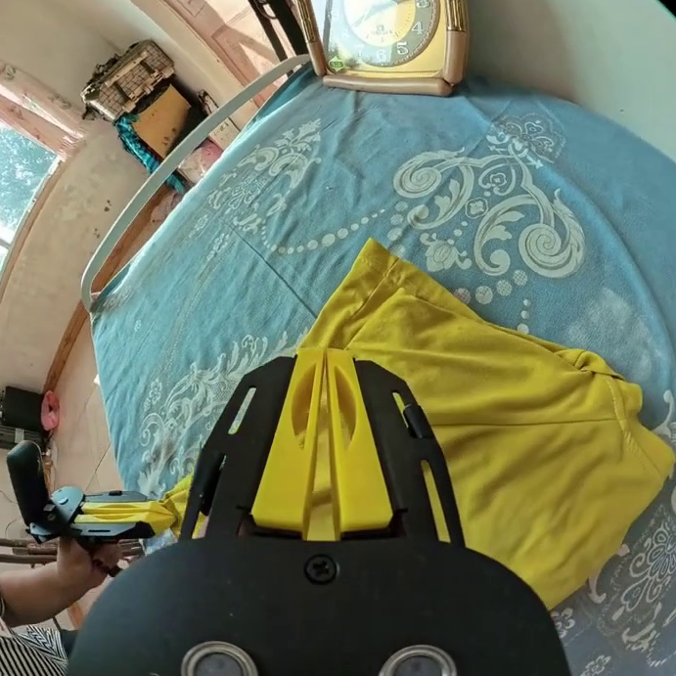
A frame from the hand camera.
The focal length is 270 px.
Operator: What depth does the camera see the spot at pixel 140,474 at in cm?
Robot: 34.2
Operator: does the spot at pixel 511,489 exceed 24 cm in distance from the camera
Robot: no
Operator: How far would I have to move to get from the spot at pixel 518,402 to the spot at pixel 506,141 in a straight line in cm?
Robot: 35.4
